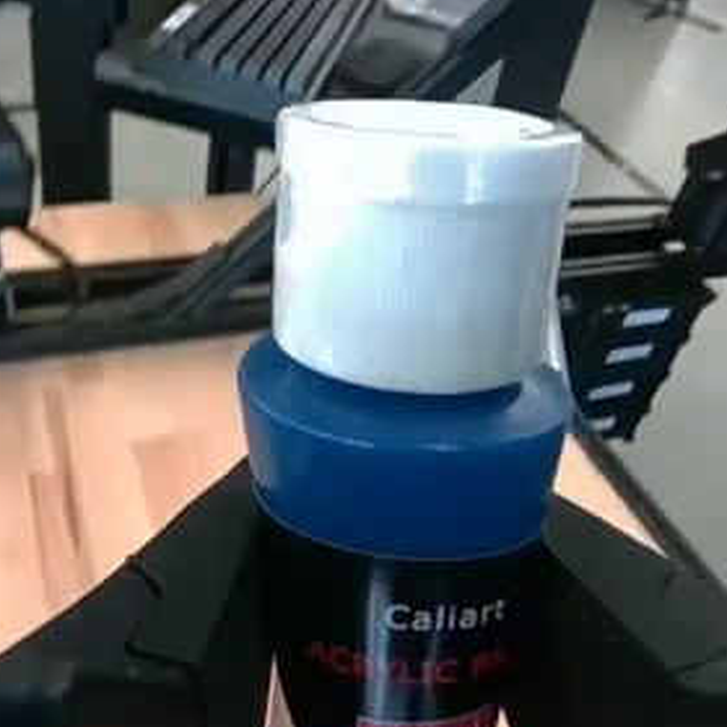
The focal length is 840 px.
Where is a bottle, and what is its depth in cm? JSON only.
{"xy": [408, 406], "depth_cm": 7.4}
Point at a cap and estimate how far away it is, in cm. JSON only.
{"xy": [427, 185], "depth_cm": 6.5}
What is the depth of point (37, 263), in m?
0.588
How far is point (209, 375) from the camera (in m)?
0.544
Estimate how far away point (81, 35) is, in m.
0.745
